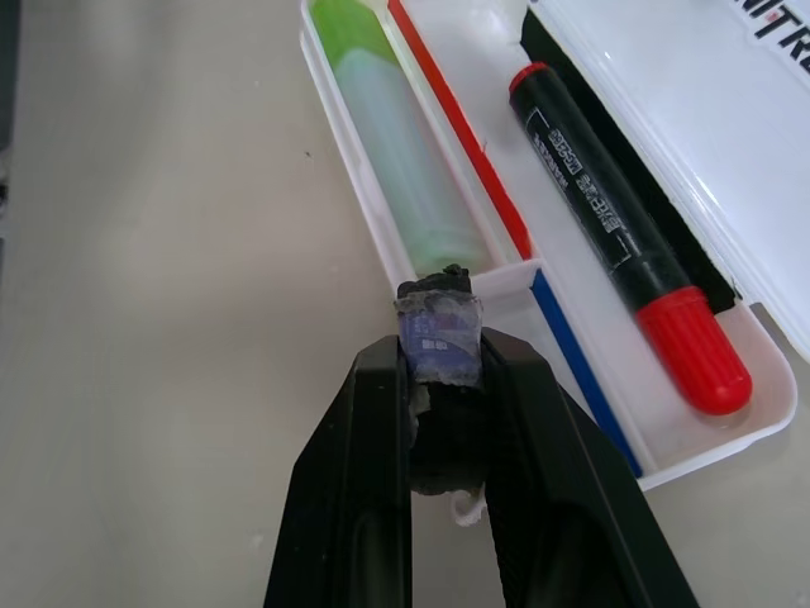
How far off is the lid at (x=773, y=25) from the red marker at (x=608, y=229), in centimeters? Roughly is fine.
7 centimeters
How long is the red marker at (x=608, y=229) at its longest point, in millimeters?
119 millimeters
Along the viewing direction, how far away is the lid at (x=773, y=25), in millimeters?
133 millimeters
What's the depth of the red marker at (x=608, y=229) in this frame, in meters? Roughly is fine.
0.14 meters
